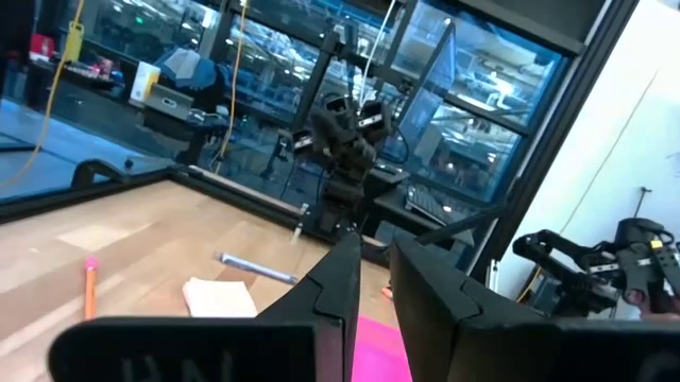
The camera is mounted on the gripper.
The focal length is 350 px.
the orange pencil distance along gripper axis (centimetres): 24.2
the pink notepad at 380,364 distance along gripper axis (centimetres): 23.7
sideways alignment to the orange pencil (centimetres; positive means left): +30.0
Cam view up-or-down from the gripper axis for the orange pencil: down
the pink notepad at 380,364 up/down offset (gripper frame) (centimetres; positive means up): -29.4
the pink notepad at 380,364 L/R of the gripper: right
